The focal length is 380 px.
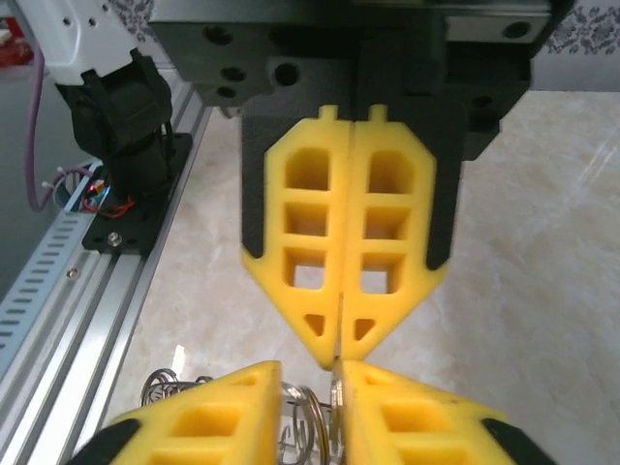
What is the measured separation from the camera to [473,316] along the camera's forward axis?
344mm

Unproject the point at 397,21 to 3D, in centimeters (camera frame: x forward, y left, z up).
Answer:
(8.7, -2.0, 4.9)

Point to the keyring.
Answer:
[165, 387]

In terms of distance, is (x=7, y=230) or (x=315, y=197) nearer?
(x=315, y=197)

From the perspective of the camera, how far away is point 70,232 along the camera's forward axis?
402 mm

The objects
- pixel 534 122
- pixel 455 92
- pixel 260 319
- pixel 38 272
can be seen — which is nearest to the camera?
pixel 455 92

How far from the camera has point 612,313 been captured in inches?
13.65

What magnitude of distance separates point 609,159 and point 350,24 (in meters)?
0.564

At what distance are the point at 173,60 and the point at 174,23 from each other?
0.014 m

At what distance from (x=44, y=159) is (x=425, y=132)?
1.804ft

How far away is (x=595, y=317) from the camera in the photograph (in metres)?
0.344

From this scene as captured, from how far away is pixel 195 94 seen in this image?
23.17 inches

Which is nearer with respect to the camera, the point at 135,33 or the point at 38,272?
the point at 38,272

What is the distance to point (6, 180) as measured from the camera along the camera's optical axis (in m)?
0.453

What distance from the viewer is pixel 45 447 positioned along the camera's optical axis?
0.271 meters

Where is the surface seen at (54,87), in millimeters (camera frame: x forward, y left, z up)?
(568, 385, 224)

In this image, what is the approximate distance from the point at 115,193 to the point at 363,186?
0.399 meters

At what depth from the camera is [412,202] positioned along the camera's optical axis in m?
0.090
